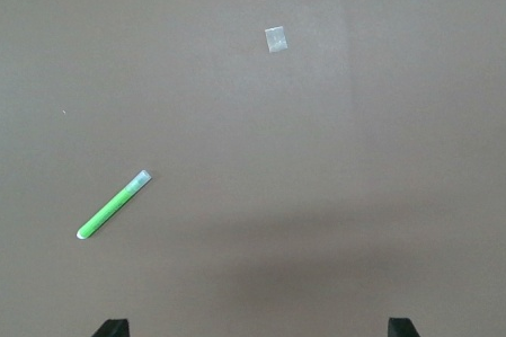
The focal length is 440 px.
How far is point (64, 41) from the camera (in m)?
0.584
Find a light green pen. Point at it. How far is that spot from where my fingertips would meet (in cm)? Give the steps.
Where the fingertips would meet: pixel (260, 327), depth ≈ 16.4 cm
Light green pen: pixel (113, 207), depth ≈ 59.7 cm
Forward = object depth - fingertip depth = 59.7 - 16.4 = 43.3 cm
Right of the fingertips ≈ -22.9 cm
Down from the fingertips ≈ 0.0 cm
Total distance = √(forward² + right² + down²) = √(43.3² + (-22.9)² + 0.0²) = 49.0 cm
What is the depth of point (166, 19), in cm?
57.5
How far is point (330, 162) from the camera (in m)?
0.586
